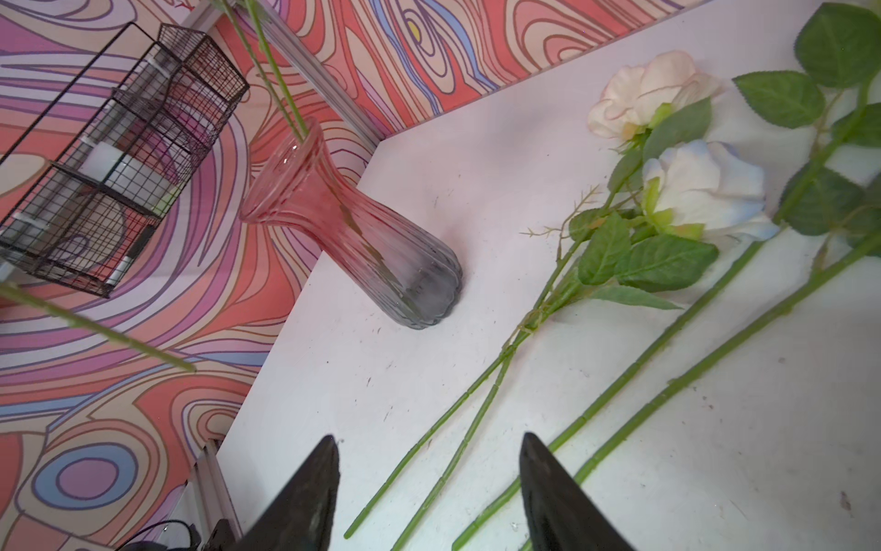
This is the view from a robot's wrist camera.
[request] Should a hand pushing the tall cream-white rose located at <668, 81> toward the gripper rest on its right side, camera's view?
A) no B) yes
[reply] B
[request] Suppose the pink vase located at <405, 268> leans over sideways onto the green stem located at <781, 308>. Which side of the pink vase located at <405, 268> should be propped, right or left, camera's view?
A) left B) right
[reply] B
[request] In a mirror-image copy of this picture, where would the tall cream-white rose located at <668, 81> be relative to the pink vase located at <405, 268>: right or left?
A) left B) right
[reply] A
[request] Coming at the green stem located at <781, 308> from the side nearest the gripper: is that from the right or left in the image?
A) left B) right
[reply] A
